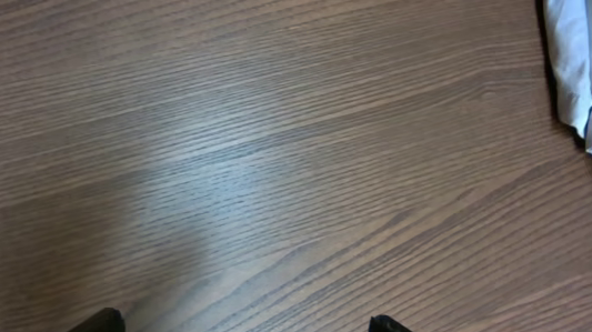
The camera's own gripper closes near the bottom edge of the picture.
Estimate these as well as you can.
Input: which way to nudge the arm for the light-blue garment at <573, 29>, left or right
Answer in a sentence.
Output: Relative to my fingers, the light-blue garment at <573, 29> is on my right.
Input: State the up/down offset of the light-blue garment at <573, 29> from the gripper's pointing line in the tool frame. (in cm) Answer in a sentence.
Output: The up/down move of the end effector in its own frame that lines it up with the light-blue garment at <573, 29> is 6.9 cm up.
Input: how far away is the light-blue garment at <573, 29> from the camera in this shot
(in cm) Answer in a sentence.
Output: The distance from the camera to the light-blue garment at <573, 29> is 34.5 cm.
